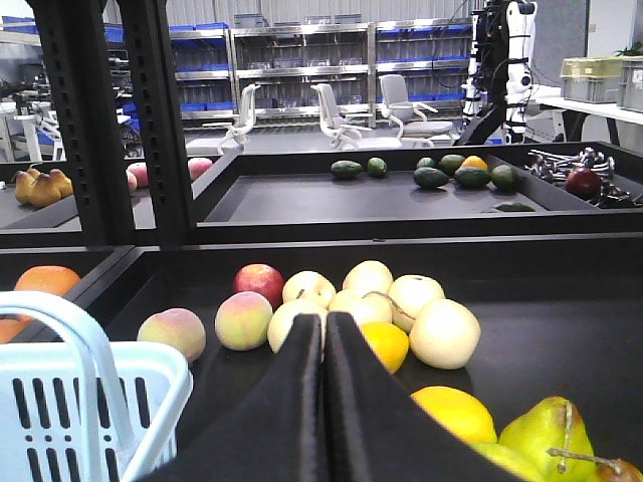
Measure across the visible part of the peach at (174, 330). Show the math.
Real span ≈ 7.7 cm
Edges: (147, 318), (205, 344)
Apparent span = sqrt((205 - 147)^2 + (344 - 318)^2) = 64 px
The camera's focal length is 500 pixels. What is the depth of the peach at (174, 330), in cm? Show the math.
Depth = focal length * real span / apparent span = 500 * 7.7 / 64 = 60.2 cm
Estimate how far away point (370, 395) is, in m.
0.081
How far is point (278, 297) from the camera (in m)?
0.728
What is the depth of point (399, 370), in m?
0.593
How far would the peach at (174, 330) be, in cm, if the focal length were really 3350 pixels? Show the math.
Depth = focal length * real span / apparent span = 3350 * 7.7 / 64 = 403.0 cm
